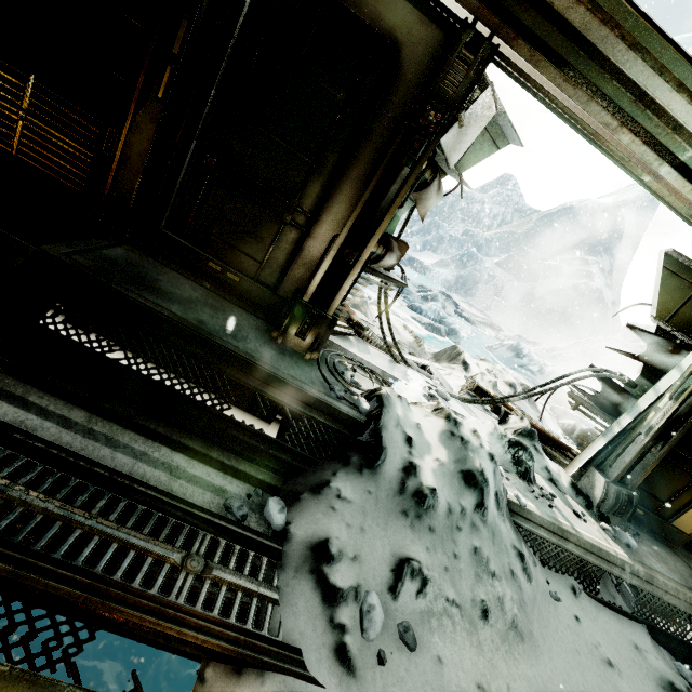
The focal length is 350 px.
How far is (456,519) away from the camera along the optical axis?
8.10 feet

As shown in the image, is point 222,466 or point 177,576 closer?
point 177,576

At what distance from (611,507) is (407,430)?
2.77 meters

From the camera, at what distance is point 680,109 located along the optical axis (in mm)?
2420

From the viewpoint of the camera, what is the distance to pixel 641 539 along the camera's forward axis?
3979 millimetres

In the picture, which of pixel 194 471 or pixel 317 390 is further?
pixel 317 390

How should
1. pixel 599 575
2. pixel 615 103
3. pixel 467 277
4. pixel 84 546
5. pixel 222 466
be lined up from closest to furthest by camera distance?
1. pixel 84 546
2. pixel 222 466
3. pixel 615 103
4. pixel 599 575
5. pixel 467 277

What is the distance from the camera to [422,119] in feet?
8.34

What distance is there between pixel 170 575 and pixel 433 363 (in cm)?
402

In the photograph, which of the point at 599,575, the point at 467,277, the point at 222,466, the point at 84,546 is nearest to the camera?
the point at 84,546

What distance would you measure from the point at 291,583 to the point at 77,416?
149 centimetres

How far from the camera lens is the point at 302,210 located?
3020 mm

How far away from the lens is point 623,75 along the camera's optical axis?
93.9 inches

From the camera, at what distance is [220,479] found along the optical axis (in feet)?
6.93

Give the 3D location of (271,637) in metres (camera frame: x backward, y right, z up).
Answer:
(-1.56, -0.33, -1.32)

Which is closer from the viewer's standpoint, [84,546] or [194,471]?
[84,546]

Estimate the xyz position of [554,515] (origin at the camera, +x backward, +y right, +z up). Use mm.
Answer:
(-3211, 1932, -1570)

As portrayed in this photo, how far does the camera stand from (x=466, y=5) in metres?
2.40

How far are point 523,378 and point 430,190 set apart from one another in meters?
14.7

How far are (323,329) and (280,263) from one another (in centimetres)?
76

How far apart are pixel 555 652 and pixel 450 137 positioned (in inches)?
157

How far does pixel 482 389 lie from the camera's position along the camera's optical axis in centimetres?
564

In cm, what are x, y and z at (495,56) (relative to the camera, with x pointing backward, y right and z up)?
(-257, 111, 215)
